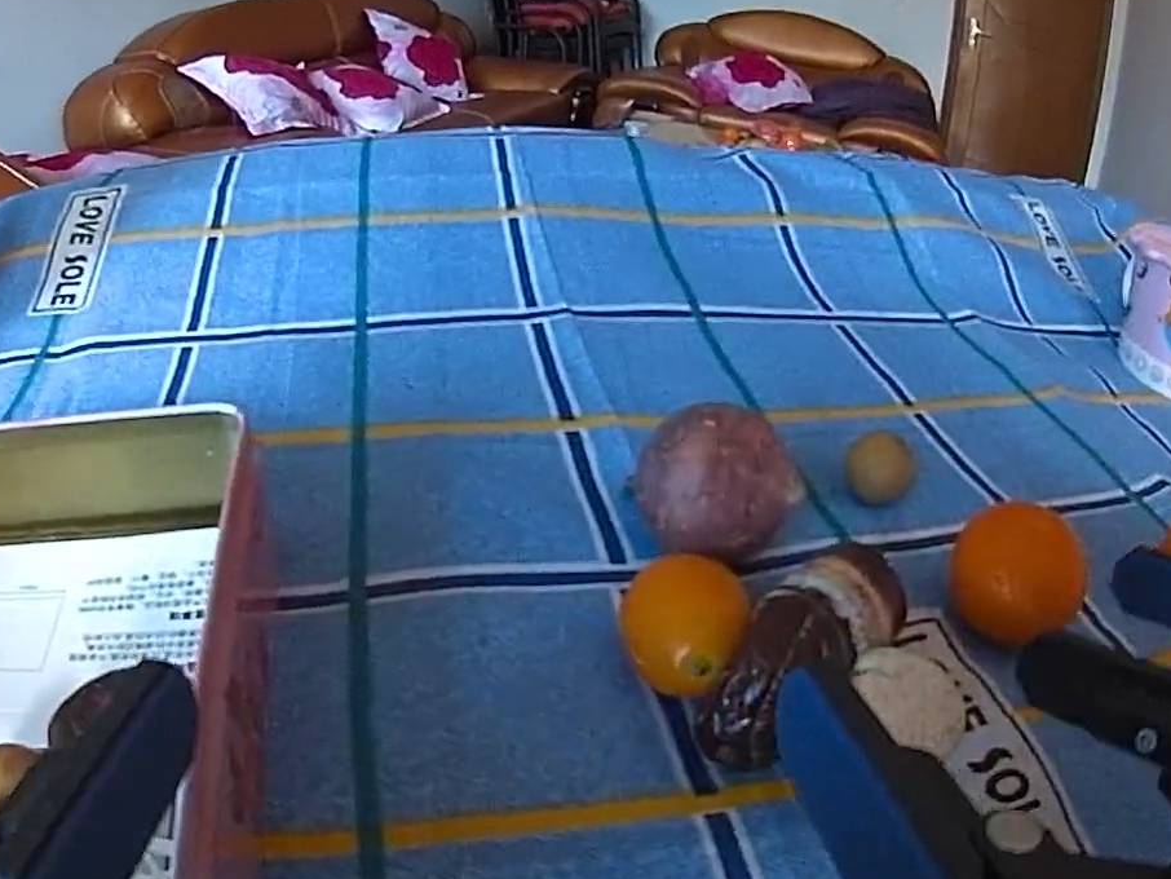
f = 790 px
Query: Is the breadth of the purple round fruit at pixel (716, 482) smaller than 110 mm? Return a boolean.
Result: true
Query: Out of the small tan fruit at pixel (878, 467) and the purple round fruit at pixel (716, 482), which one is the farther away?
Result: the small tan fruit
Query: So how far is the small tan fruit at pixel (878, 467) from the pink metal tin at pixel (229, 605)?
Result: 211 mm
Query: Give me the range from the camera to the pink metal tin.
Result: 163 mm
